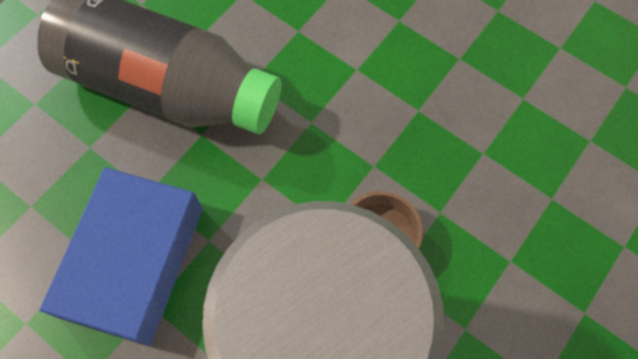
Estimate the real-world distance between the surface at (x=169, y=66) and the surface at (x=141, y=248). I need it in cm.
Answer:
8.6 cm
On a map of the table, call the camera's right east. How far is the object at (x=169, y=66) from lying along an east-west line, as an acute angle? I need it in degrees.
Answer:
22 degrees
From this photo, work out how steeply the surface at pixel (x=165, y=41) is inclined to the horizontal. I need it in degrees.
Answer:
3 degrees
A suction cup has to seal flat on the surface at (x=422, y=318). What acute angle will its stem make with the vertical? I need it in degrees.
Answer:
0 degrees
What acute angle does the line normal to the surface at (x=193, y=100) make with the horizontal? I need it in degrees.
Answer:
33 degrees
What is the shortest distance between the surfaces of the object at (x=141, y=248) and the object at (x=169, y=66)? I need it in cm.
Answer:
3.3 cm
